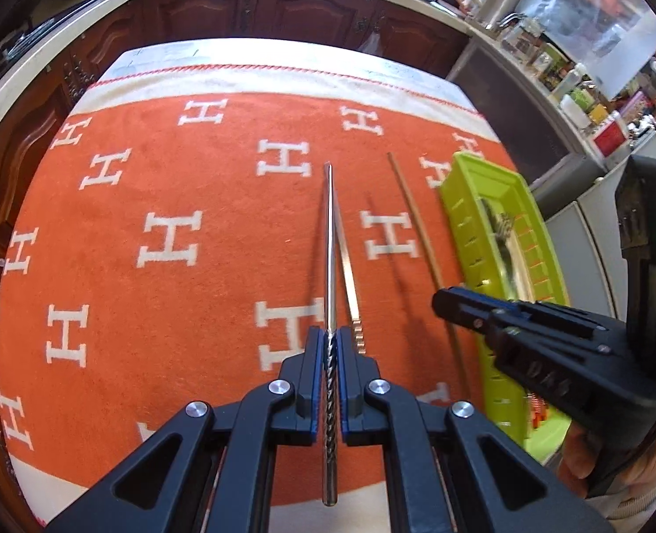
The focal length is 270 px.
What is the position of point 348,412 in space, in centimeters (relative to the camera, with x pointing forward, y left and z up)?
(7.1, -0.6, -4.3)

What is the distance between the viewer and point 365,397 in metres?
0.08

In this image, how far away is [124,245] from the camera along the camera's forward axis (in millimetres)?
161

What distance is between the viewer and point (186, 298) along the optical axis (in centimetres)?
16.2

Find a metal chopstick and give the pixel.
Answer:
(330, 247)

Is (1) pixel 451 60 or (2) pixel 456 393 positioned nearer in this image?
(2) pixel 456 393

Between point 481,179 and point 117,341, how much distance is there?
0.37 meters

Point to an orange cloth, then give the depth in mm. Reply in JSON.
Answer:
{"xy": [162, 181], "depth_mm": 187}

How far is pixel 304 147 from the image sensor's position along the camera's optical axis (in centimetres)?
23.8

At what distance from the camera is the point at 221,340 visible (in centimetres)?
15.9

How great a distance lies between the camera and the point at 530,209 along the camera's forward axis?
249mm

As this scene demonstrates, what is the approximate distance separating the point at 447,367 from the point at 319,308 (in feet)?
0.37

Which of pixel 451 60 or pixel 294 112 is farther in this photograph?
pixel 451 60

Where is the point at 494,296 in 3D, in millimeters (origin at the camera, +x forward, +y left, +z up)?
(189, -135, -25)

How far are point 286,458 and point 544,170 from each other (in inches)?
32.52

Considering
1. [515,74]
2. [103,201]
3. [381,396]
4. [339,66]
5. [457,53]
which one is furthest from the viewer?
[457,53]

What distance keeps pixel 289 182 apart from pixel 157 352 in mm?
165

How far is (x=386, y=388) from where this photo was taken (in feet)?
0.26

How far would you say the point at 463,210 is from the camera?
9.02 inches
